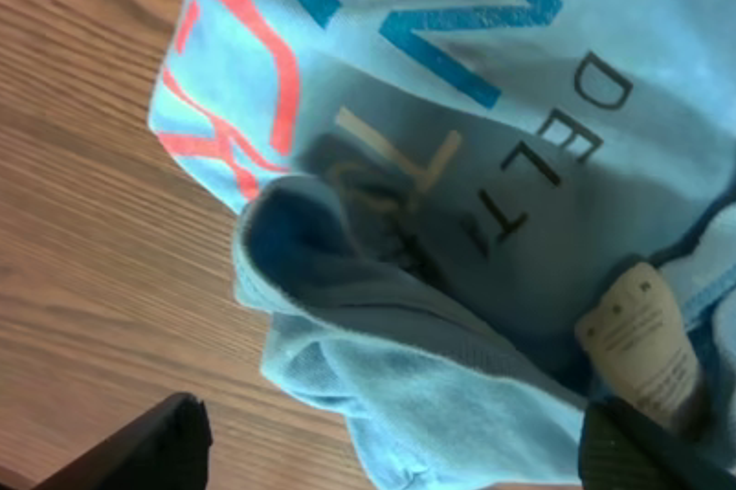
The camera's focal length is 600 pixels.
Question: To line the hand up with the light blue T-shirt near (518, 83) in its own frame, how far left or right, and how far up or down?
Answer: right: 1.2 in, then up: 1.5 in

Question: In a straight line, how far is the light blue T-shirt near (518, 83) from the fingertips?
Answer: 3.4 in

